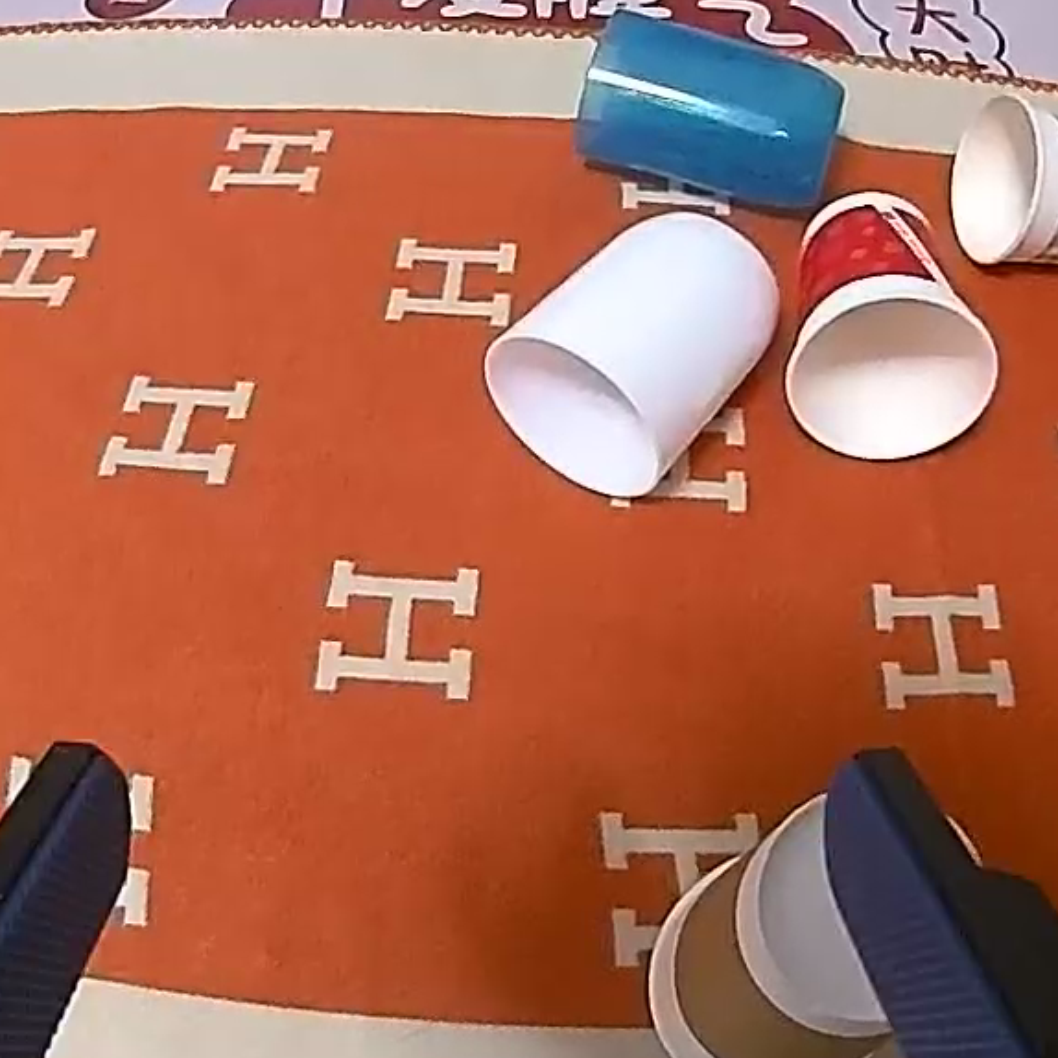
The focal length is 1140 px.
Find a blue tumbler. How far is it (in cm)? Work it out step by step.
Position in the image: (719, 115)
Edge pixels: (584, 81), (832, 144)
Apparent span = √((832 - 584)² + (144 - 81)²) = 256 px
True span ≈ 10.5 cm
Distance from the camera = focal length × true span / apparent span = 1140 × 10.5 / 256 = 46.8 cm
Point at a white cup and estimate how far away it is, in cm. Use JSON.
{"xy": [649, 340], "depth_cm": 35.6}
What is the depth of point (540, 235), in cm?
46.4
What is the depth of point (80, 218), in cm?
46.8
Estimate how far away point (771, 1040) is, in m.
0.230
